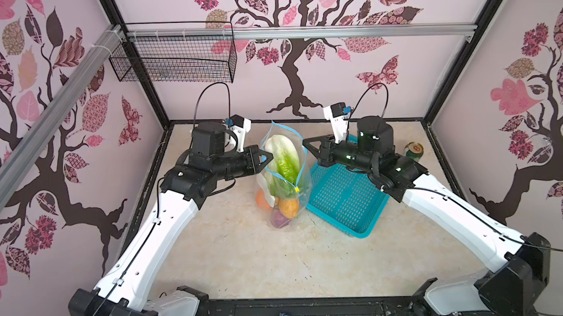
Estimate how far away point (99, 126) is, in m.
0.846
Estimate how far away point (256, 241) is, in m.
0.901
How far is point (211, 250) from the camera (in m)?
0.890
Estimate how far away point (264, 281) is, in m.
0.828
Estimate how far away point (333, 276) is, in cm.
83.4
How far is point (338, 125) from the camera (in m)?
0.645
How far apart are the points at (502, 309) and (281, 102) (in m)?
0.969
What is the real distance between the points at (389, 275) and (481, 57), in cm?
79.8
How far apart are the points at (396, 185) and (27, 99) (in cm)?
80.6
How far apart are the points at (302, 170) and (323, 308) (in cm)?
41.5
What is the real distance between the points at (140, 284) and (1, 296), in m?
0.392
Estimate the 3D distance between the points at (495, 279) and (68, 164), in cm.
95.6
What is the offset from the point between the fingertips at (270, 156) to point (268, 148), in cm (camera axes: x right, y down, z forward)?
-0.8, -1.9, 4.2
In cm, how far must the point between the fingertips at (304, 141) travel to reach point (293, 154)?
6.1
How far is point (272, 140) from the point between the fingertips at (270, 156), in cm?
6.7
